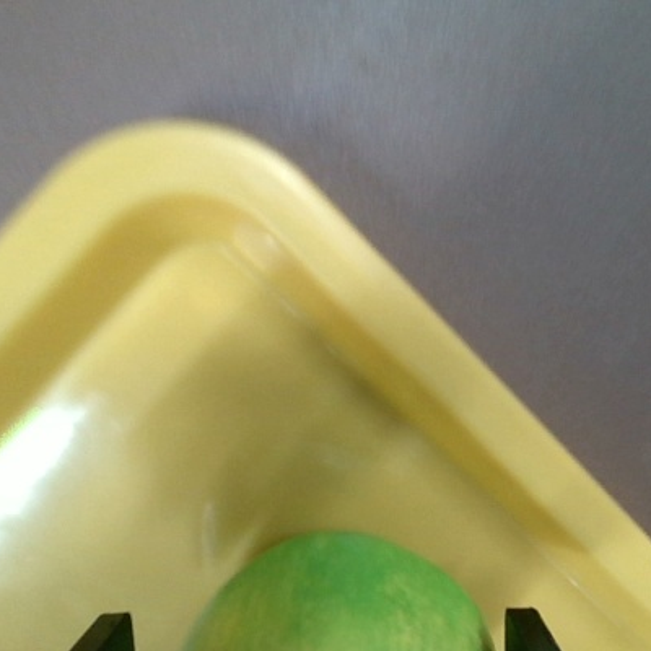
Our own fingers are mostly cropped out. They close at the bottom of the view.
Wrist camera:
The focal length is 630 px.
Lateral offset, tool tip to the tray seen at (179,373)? Left: 3.7 cm
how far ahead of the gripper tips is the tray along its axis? 1.0 cm
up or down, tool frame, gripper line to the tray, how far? Up: 6.4 cm
